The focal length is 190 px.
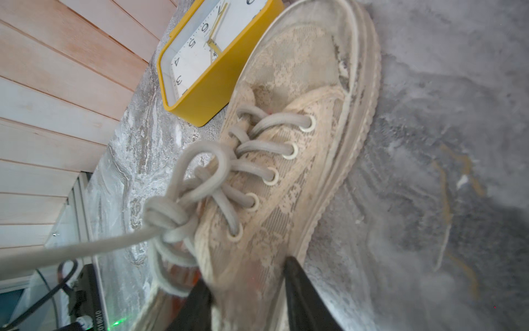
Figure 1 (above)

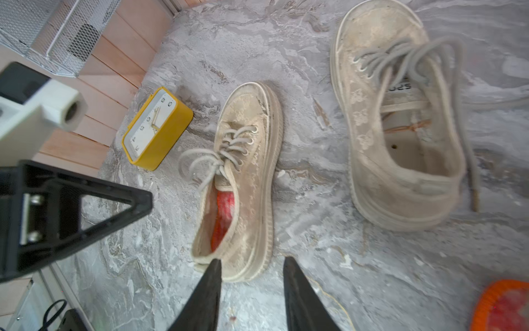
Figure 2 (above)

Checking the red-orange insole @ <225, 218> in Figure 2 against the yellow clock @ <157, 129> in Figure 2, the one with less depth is the red-orange insole.
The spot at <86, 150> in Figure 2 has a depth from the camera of 48.7 centimetres.
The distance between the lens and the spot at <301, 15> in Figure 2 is 33.4 centimetres.
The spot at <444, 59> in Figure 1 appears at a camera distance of 11.0 centimetres.
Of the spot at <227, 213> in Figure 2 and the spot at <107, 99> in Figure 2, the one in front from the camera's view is the spot at <227, 213> in Figure 2.
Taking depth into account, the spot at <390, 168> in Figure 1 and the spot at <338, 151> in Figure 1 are 4.7 centimetres apart.
